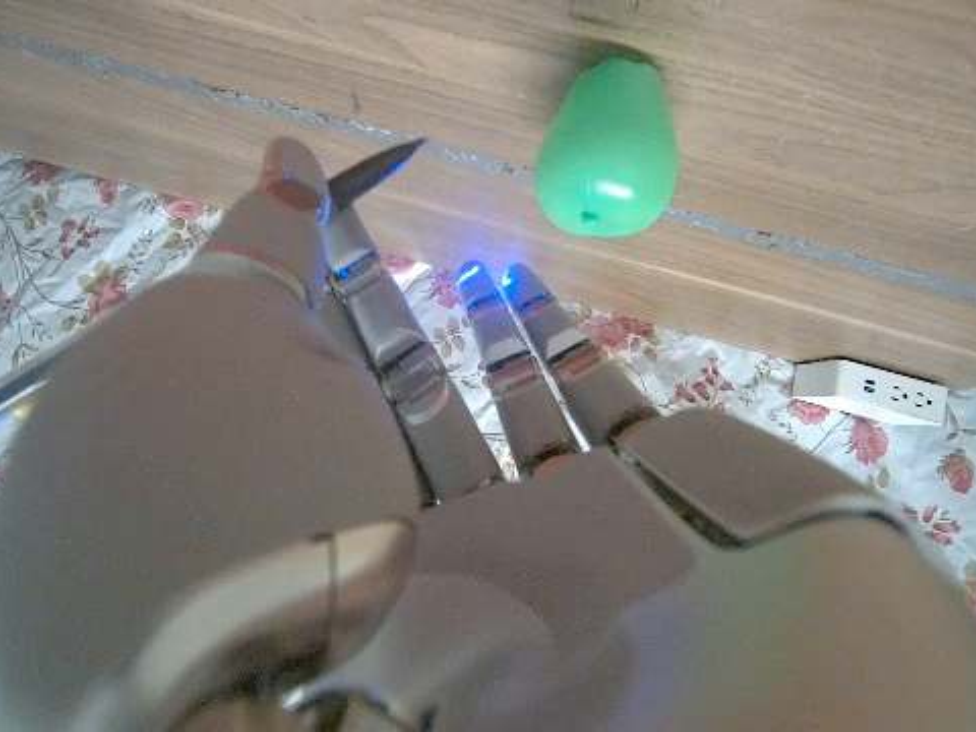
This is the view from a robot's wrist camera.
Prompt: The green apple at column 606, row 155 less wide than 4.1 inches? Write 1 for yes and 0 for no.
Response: 1

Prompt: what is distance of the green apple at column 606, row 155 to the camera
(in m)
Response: about 0.205 metres

